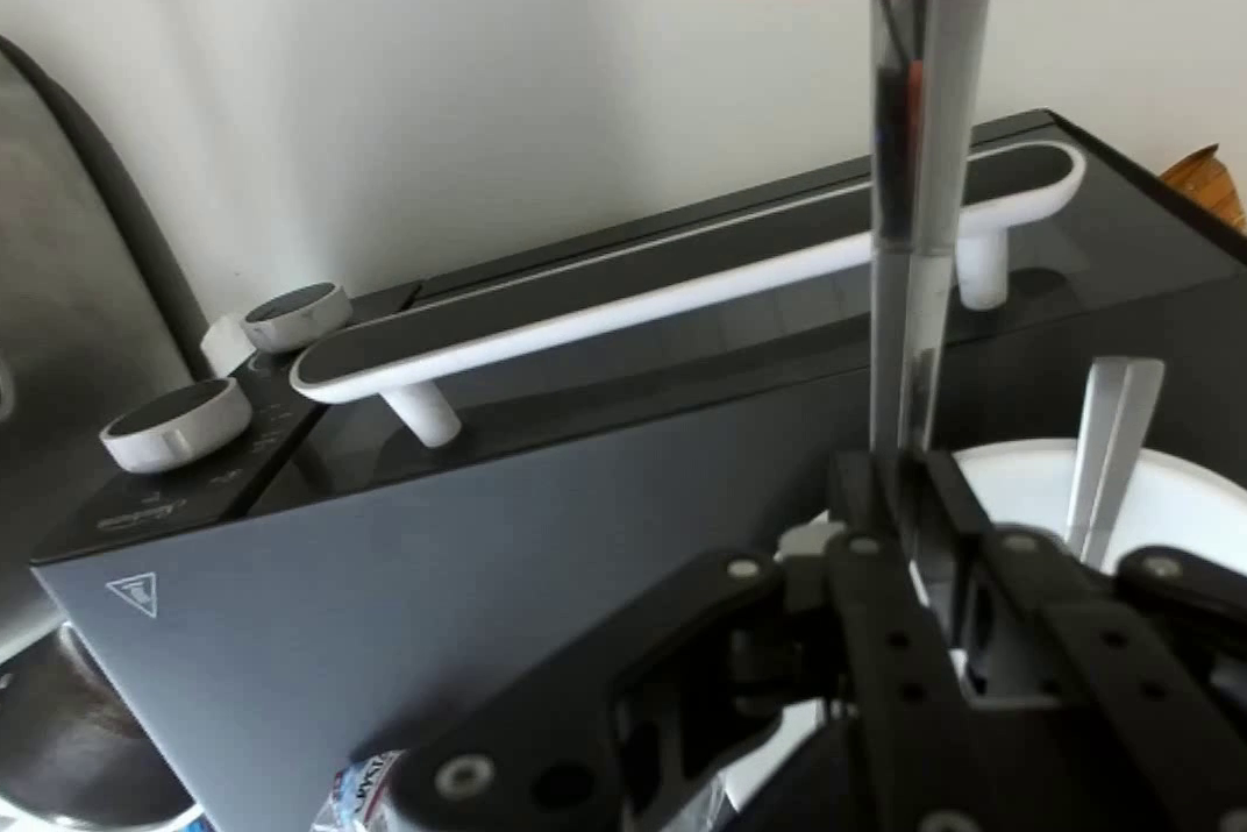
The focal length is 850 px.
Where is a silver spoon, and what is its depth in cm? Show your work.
Location: (1121, 393)
Endpoints: (1076, 451), (1134, 466)
Size in the image = sqrt((1134 - 1076)^2 + (466 - 451)^2) = 60 px
True size ≈ 1.4 cm
Distance from the camera = focal length * true size / size in the image = 850 * 1.4 / 60 = 19.8 cm
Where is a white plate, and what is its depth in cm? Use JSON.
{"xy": [1188, 510], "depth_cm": 20.4}
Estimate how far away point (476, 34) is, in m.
0.380
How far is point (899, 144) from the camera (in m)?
0.136
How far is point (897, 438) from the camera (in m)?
0.161
